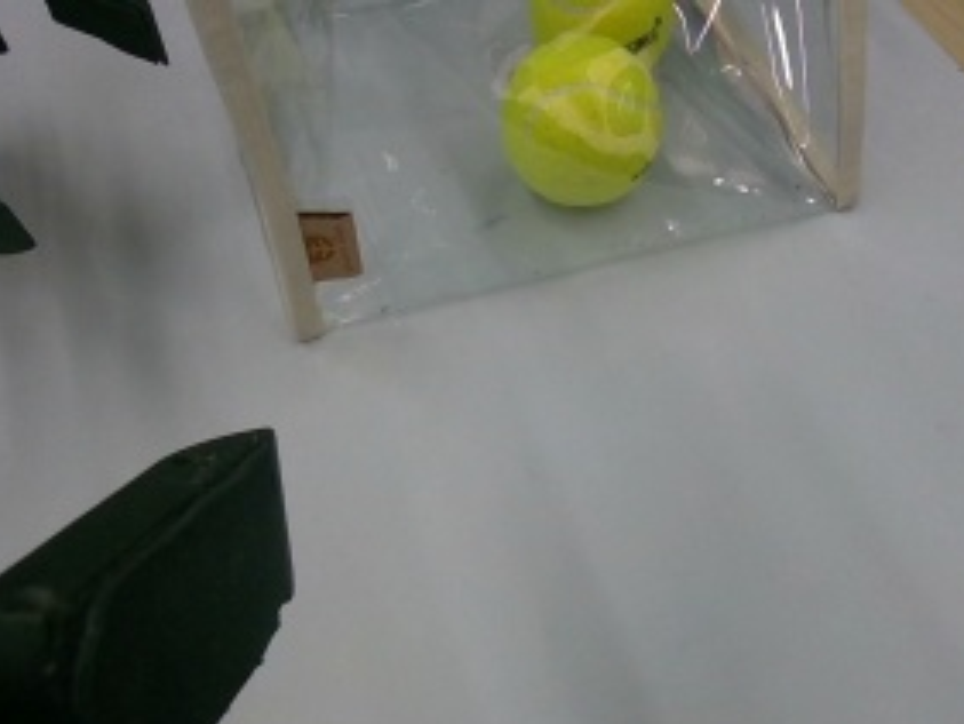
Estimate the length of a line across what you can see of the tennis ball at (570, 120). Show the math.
Actual span ≈ 6.3 cm
Opposite edges: (502, 120), (660, 120)
Span in the image = 660 - 502 = 158 px
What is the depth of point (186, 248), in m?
0.305
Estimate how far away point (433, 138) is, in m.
0.344
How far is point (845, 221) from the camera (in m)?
0.336
